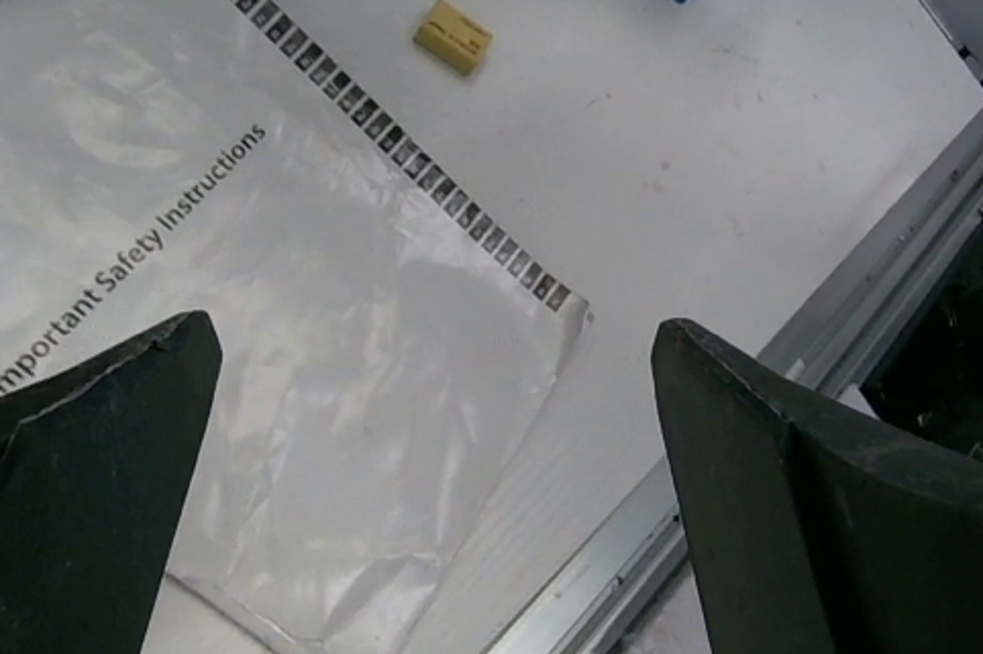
How far in front of the end effector tip, along its axis, is the tan block?
A: 0.235 m B: 0.133 m
Answer:
A
